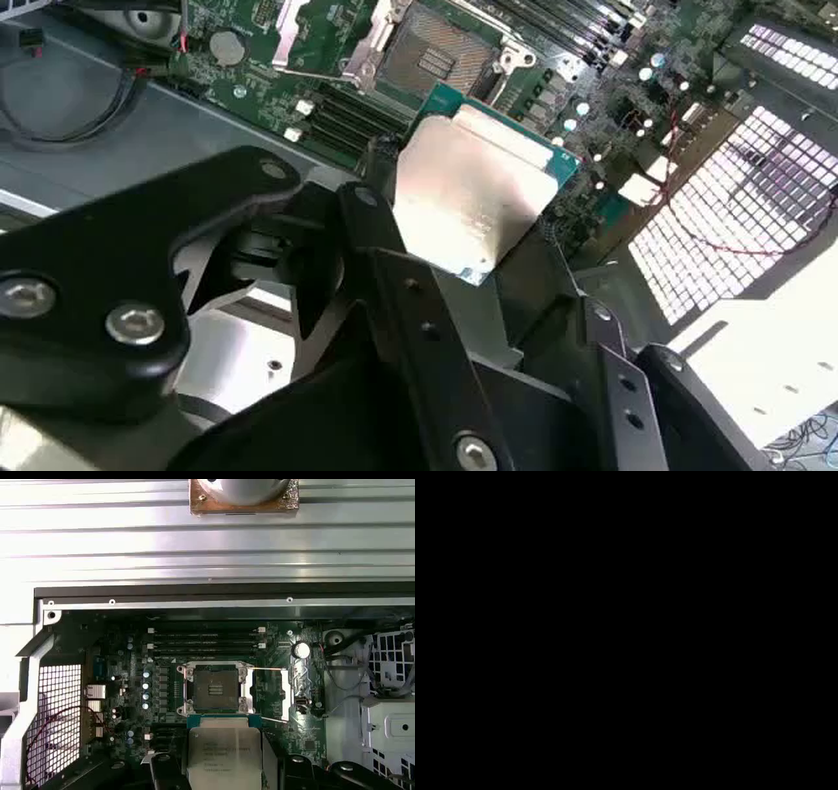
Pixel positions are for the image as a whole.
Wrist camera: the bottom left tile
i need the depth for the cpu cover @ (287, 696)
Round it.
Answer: I'd say 0.34 m.
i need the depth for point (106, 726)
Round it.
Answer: I'd say 0.33 m.
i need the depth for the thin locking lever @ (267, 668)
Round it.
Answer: I'd say 0.34 m.
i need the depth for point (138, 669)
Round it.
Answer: I'd say 0.35 m.
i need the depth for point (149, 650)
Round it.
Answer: I'd say 0.34 m.
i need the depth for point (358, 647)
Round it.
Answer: I'd say 0.35 m.
